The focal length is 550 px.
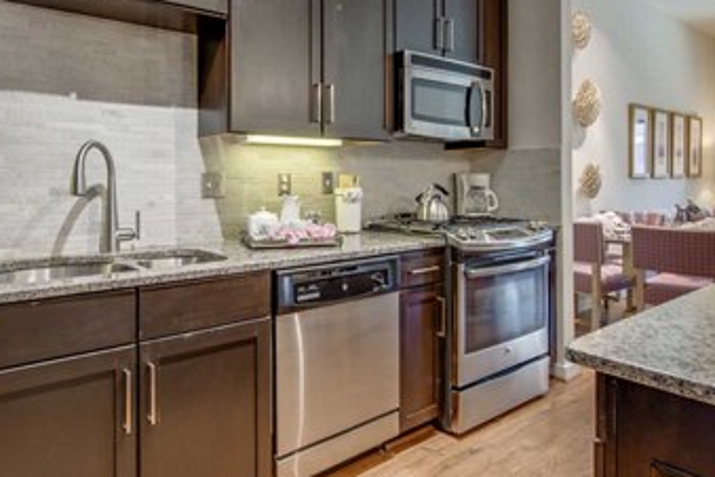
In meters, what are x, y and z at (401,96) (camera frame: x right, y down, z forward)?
(0.22, -0.73, 2.78)

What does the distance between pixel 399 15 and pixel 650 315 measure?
2093 millimetres

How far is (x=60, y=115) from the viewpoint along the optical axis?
2033 mm

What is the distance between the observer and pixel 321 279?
2.13 metres

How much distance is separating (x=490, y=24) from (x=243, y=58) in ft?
5.96

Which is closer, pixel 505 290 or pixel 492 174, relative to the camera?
pixel 505 290

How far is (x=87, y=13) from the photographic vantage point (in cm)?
207

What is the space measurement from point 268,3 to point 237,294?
124 centimetres

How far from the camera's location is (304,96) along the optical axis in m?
2.42

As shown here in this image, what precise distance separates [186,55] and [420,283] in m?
1.46

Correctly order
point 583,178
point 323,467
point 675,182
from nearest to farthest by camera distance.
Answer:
point 323,467
point 583,178
point 675,182

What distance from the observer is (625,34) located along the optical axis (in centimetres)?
556

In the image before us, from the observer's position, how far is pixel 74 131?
2073mm

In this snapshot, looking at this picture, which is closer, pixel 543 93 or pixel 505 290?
pixel 505 290

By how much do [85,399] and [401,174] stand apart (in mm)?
2184

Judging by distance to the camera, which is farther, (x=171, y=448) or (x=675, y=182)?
(x=675, y=182)

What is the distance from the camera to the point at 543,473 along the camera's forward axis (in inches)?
94.4

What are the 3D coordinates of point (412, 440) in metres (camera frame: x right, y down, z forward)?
(0.25, 0.93, 2.65)

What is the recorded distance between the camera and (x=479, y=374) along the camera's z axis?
108 inches

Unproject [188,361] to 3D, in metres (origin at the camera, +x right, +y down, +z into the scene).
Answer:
(-0.55, 0.39, 1.78)

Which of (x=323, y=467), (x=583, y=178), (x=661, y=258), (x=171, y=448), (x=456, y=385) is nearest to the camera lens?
(x=171, y=448)

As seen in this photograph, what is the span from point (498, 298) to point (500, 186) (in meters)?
1.01

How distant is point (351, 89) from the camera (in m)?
2.62
